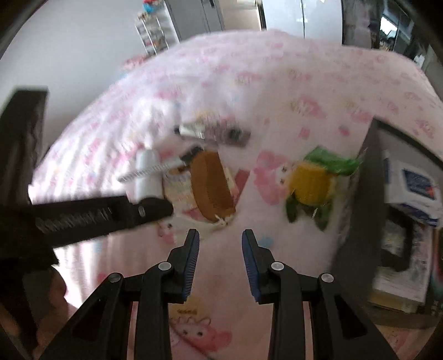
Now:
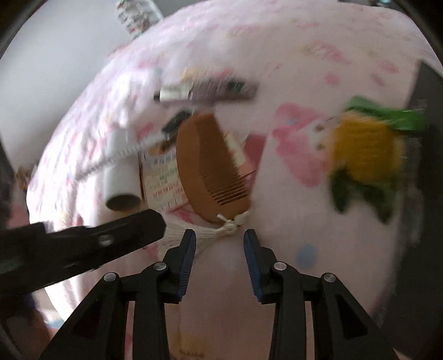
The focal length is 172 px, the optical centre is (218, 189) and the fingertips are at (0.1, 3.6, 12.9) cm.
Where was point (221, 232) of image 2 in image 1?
[216, 226]
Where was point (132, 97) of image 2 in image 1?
[155, 124]
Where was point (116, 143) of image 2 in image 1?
[146, 162]
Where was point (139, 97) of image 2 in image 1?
[162, 126]
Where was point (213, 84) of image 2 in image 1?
[219, 130]
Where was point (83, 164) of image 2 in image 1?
[107, 169]
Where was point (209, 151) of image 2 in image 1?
[213, 177]
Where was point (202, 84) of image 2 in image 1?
[212, 127]
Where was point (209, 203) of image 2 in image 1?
[210, 209]
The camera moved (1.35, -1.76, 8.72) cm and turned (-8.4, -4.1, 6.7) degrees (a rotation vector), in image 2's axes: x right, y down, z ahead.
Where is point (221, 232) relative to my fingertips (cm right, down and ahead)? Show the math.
In image 1: (216, 226)
Lens distortion: small
Without the rotation = (216, 226) rotated by (8.4, 4.1, -6.7) degrees = (231, 200)
Shift in y = 200 − 232 = -32 px
Pixels from centre = 200 − 189 = 11 px
Depth = (focal length × move down − pixels from centre × move ahead) ÷ shift = (172 × (-1.76) − 11 × 8.72) ÷ (-32) = (-302.72 − 95.92) ÷ (-32) = -398.64 ÷ (-32) = 12.5 cm
Right of the camera = (x − centre x) × depth ÷ focal length = (221 − 218) × 12.5 ÷ 172 = 0.2 cm
Down from the camera = (y − centre y) × depth ÷ focal length = (232 − 189) × 12.5 ÷ 172 = 3.1 cm
From the fingertips = (right, down, depth) − fingertips = (0.2, 3.1, 12.5) − (0.1, 3.6, 12.9) = (0.1, -0.5, -0.4) cm
Between the fingers? yes
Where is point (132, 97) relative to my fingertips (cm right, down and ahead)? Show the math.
In image 1: (155, 124)
Lens distortion: too large to triangulate
Depth by eye ≈ 23.3 cm
Right of the camera ≈ -14.7 cm
Down from the camera ≈ -15.7 cm
From the fingertips = (right, down, depth) − fingertips = (-14.7, -15.7, 23.3) − (0.1, 3.6, 12.9) = (-14.8, -19.3, 10.4) cm
Between the fingers? no
